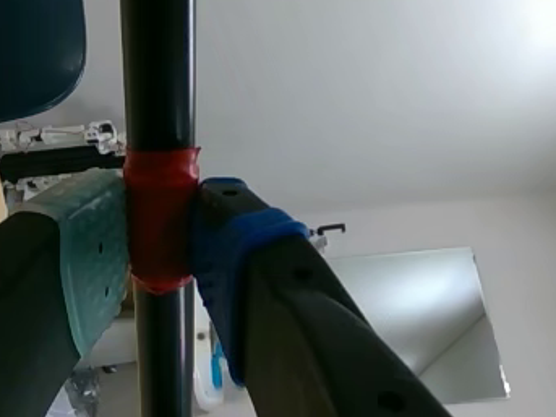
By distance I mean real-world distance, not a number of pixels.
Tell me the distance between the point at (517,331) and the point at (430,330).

Best guess: 0.39 m.

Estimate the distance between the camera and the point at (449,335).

Approximately 2.68 m.

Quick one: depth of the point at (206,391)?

Roughly 2.33 m from the viewpoint.

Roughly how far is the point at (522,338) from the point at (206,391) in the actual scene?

Straight line: 1.35 m.

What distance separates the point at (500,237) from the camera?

The camera is 2.93 m from the point at (500,237).

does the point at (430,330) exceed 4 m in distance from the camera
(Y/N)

N

